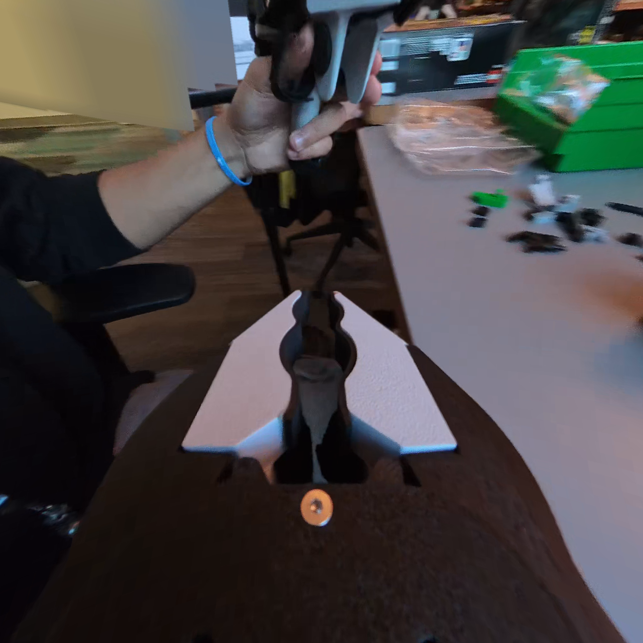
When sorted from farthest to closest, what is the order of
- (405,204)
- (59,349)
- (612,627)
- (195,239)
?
(195,239) → (405,204) → (59,349) → (612,627)

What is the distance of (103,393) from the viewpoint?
27.5cm

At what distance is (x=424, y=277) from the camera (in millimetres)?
254

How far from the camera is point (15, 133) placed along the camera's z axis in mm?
3173

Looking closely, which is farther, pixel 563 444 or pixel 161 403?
pixel 563 444

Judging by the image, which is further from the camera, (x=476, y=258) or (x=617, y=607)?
(x=476, y=258)

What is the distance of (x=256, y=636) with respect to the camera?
3.7cm

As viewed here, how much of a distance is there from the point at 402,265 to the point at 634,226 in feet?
0.846

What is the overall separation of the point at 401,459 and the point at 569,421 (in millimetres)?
172

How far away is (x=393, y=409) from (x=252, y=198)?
854 mm

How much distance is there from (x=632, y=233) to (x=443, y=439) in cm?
36.2

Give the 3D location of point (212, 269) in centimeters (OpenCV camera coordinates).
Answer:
(-58.2, -28.1, 144.5)

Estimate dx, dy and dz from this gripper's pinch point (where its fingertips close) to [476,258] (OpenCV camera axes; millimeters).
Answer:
(155, -48, 116)

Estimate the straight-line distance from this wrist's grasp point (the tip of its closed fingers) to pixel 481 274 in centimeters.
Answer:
18.3

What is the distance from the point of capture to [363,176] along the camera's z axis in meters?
0.448

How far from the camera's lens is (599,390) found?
17.7cm

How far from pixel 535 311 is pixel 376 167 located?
312 millimetres

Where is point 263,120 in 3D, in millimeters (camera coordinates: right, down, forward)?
(-54, -189, 253)

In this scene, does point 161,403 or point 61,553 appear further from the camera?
point 61,553

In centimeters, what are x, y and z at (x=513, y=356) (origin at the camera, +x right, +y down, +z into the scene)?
(14.0, 2.6, 19.7)

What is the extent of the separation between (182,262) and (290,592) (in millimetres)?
1683

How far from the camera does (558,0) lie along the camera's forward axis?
60.8 centimetres

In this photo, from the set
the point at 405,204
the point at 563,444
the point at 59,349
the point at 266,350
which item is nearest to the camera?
the point at 266,350

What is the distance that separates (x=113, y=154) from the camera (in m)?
2.603

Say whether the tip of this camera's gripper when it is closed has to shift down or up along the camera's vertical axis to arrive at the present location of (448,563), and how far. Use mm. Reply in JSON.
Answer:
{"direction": "down", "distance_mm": 54}

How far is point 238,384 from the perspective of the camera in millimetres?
79

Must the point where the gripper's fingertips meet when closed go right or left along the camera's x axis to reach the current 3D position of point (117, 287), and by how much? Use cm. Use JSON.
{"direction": "left", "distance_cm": 23.3}
